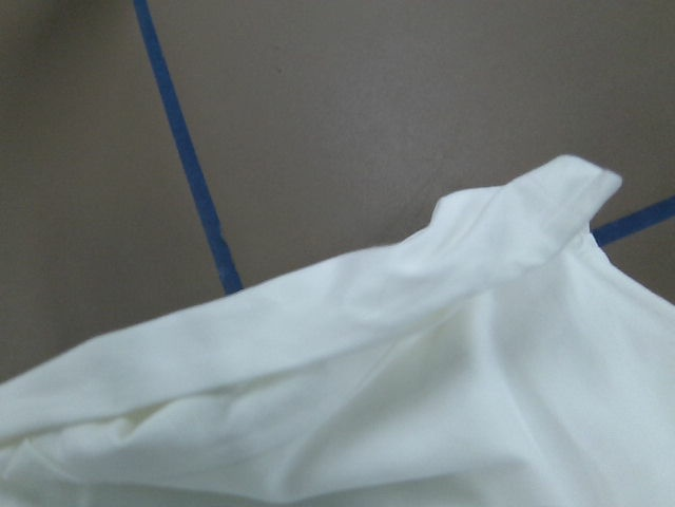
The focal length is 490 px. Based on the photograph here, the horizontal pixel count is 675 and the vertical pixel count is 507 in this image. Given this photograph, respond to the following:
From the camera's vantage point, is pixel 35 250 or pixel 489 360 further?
pixel 35 250

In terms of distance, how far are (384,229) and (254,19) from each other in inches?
7.48

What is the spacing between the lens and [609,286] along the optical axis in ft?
0.74

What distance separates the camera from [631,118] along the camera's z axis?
274 millimetres

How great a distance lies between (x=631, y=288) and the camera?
22.5cm

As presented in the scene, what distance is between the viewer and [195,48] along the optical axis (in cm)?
33.7

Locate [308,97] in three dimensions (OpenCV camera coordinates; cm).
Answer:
(-1.9, -9.7, 30.7)

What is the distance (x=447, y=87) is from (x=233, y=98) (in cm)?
13.5

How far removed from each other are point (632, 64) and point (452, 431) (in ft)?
0.79

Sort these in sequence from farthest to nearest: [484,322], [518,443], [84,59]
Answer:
[84,59], [484,322], [518,443]

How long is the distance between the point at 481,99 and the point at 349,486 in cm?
22.3

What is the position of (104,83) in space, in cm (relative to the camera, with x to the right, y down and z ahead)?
(-16.0, -11.5, 33.3)

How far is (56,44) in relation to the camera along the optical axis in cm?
35.6

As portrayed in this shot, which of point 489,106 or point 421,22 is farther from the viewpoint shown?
point 421,22

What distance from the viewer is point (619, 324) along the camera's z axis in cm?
21.9

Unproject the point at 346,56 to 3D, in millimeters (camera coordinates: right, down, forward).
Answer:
(5, -127, 318)

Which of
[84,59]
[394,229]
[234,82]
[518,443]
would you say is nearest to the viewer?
[518,443]

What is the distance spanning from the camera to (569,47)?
0.984 feet

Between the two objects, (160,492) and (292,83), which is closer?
(160,492)

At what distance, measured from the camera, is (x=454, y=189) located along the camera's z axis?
0.875 ft

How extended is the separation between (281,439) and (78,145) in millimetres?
232

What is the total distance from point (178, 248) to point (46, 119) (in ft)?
0.48

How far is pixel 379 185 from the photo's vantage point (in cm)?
27.4
